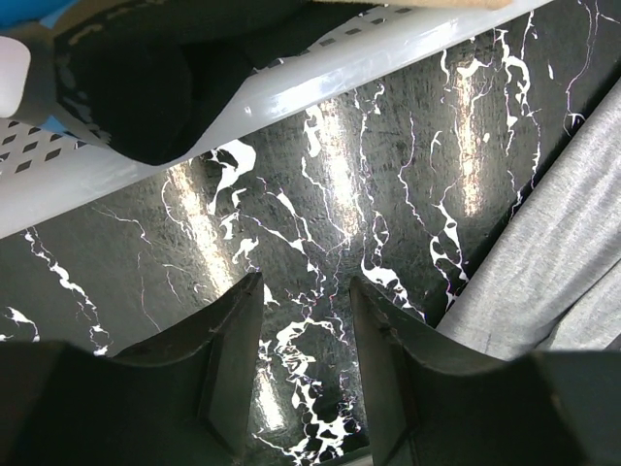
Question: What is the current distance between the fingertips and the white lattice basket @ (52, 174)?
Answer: 9.5 centimeters.

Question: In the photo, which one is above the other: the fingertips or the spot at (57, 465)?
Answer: The fingertips.

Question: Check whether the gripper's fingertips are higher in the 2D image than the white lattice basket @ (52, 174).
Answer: No.

